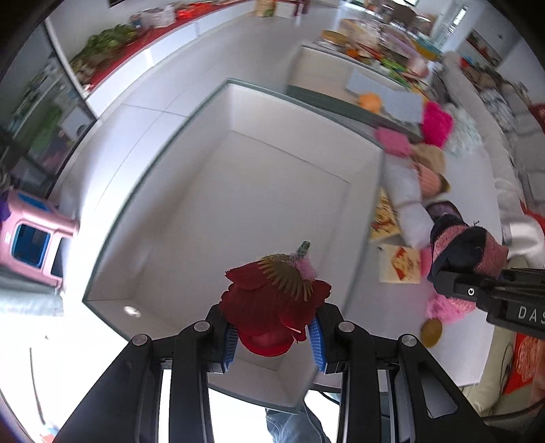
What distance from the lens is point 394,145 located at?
0.305 meters

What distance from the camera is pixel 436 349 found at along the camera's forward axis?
23.5 cm

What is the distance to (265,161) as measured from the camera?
27.5cm

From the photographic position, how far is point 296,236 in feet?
0.833

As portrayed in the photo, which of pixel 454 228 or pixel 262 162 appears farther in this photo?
pixel 262 162

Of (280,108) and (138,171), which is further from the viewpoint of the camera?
(138,171)

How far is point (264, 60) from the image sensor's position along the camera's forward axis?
3.594 feet

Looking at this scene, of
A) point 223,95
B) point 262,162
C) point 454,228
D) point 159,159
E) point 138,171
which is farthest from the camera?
point 138,171

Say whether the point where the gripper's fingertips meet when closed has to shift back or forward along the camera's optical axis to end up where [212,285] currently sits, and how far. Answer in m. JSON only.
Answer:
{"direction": "forward", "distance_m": 0.096}

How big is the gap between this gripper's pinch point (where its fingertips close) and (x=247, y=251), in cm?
11.6

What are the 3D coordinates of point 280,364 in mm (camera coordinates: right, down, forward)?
(7, 152, 212)

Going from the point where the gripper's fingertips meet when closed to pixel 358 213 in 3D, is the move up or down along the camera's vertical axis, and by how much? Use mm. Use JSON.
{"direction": "up", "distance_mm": 56}

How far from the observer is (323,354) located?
2.57 inches

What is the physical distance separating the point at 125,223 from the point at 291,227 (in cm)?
18.3

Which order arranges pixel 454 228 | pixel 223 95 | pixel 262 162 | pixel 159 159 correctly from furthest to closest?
1. pixel 262 162
2. pixel 223 95
3. pixel 159 159
4. pixel 454 228

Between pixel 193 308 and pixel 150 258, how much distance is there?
0.079m

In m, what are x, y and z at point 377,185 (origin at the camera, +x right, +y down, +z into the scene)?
(0.102, -0.047, 0.186)

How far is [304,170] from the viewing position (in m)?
0.280

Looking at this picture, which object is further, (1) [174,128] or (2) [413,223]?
(1) [174,128]

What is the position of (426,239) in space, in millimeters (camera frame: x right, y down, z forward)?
(212, 7, 236)

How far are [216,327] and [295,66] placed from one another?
0.483 metres

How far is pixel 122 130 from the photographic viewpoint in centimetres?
85.6

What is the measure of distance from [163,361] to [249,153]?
0.877 ft

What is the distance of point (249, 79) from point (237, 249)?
123.4 centimetres

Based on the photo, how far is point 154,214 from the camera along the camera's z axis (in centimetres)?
19.5

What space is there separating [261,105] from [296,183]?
0.113 metres

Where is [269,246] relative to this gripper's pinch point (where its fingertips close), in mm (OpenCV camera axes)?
(-5, -20, 116)
